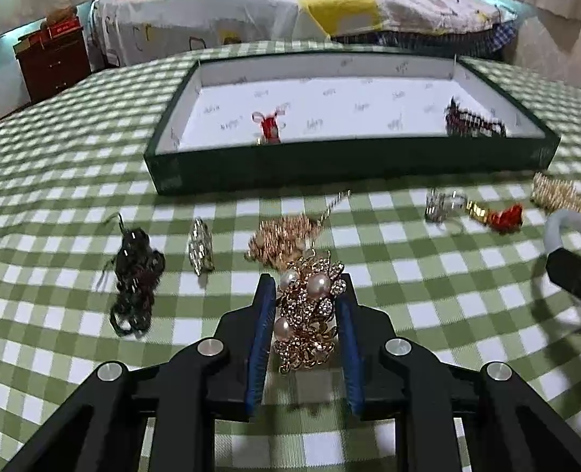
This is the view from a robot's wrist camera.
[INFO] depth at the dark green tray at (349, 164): 21 centimetres.
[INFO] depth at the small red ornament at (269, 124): 26 centimetres.
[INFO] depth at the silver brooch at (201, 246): 18 centimetres.
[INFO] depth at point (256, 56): 34 centimetres.
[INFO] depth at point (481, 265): 17 centimetres.
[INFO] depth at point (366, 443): 11 centimetres.
